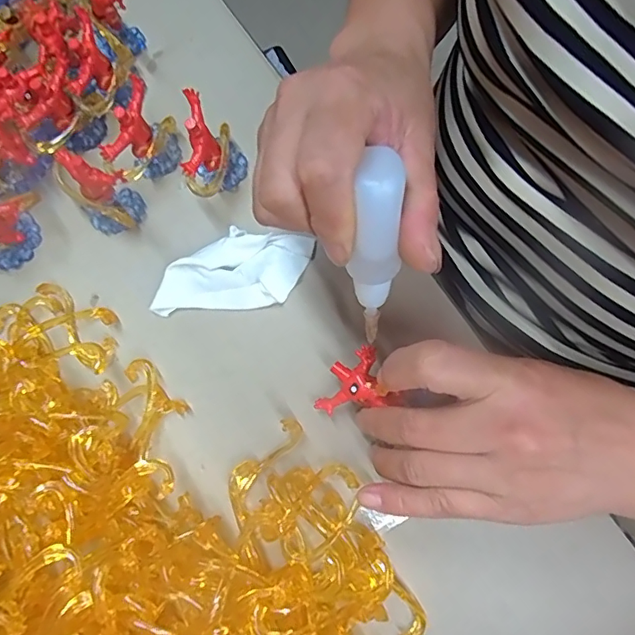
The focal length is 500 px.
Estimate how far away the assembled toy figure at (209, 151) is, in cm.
30.5
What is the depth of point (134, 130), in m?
0.294
